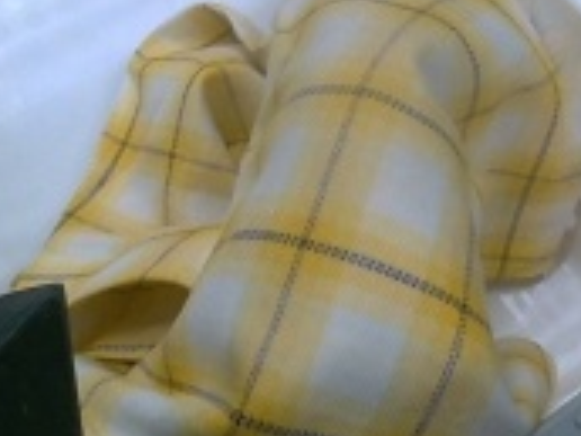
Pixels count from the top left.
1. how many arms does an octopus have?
An octopus has eight arms.
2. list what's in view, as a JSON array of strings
["yellow checked cloth", "dark object at the lower left edge", "whitish surface"]
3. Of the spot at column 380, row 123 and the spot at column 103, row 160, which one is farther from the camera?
The spot at column 103, row 160
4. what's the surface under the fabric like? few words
pale, whitish surface
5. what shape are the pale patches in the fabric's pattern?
roughly square
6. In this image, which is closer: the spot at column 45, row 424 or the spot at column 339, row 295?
The spot at column 45, row 424
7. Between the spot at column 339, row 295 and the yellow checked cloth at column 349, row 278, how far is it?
0.3 centimeters
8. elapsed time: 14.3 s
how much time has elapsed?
14.3 s
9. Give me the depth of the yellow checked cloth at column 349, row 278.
11.7 centimeters
